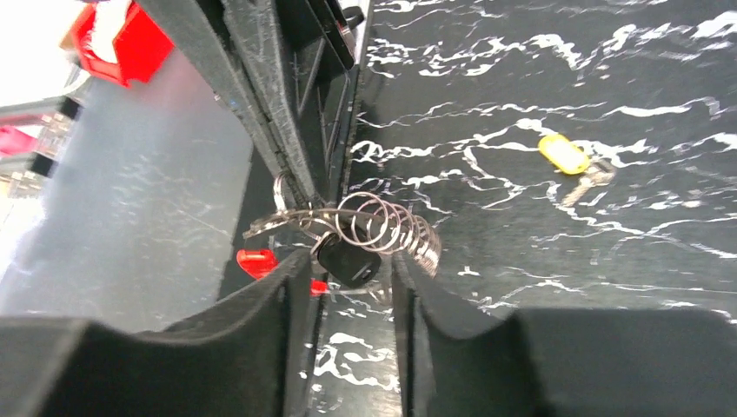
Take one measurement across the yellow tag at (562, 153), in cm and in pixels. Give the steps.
Physical size ≈ 4.8 cm
Endpoints: (543, 137), (583, 170)
Apparent size = √((583 - 543)² + (170 - 137)²) = 52 px
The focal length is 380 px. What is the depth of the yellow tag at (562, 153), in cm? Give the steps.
Distance = focal length × physical size / apparent size = 380 × 4.8 / 52 = 35.1 cm
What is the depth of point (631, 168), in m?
0.324
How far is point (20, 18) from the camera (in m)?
0.854
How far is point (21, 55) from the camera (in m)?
0.785
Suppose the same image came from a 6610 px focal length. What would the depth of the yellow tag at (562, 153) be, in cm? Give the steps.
Distance = focal length × physical size / apparent size = 6610 × 4.8 / 52 = 610.2 cm
